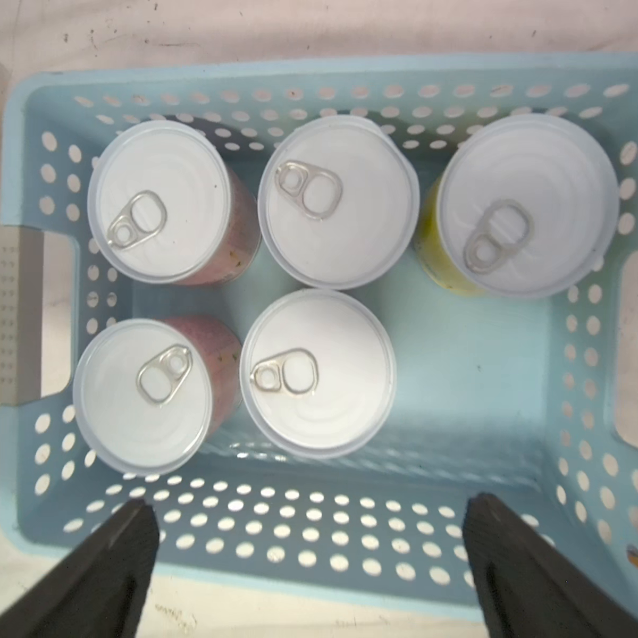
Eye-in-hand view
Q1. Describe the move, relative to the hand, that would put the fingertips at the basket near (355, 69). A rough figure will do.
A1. right by 0.02 m, up by 0.10 m, forward by 0.11 m

